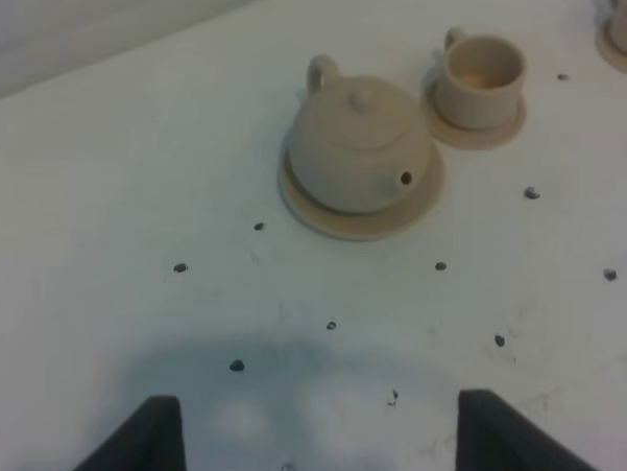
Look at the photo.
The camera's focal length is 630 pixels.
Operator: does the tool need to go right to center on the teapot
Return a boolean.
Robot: true
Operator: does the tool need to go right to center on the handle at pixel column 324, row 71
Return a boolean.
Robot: true
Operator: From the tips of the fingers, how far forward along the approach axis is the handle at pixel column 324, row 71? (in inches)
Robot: 12.2 in.
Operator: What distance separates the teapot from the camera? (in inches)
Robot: 14.1 in from the camera.
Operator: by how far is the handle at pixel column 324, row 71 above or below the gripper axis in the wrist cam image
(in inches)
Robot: Move 1.0 in up.
